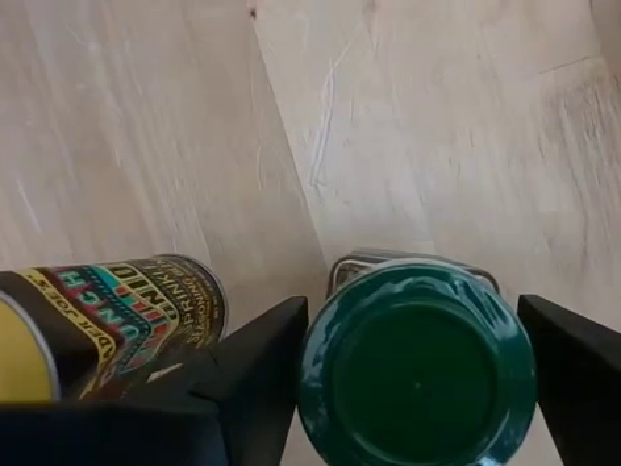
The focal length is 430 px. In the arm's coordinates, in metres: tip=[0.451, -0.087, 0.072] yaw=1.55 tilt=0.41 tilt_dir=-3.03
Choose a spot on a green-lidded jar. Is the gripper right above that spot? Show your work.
Green-lidded jar: pixel (416, 396)
Where the gripper would land: (414, 311)
Error right in the image ≈ -0.002 m
Error up in the image ≈ -0.011 m
Image right, in the arm's axes = (cos(yaw), sin(yaw)) = (cos(1.55), sin(1.55)) = (0.021, 1.000)
Image up, in the arm's axes = (-sin(yaw), cos(yaw)) = (-1.000, 0.021)
Move = error right × image right + error up × image up = -0.002 × (0.021, 1.000) + (-0.011) × (-1.000, 0.021) = (0.011, -0.002) m
Goal = tip + move = (0.451, -0.087) + (0.011, -0.002) = (0.462, -0.089) m
Length of the move = √(0.011² + (-0.002)²) = 0.011 m
Lined up (within 0.02 m)? 0.011 < 0.02, so yes
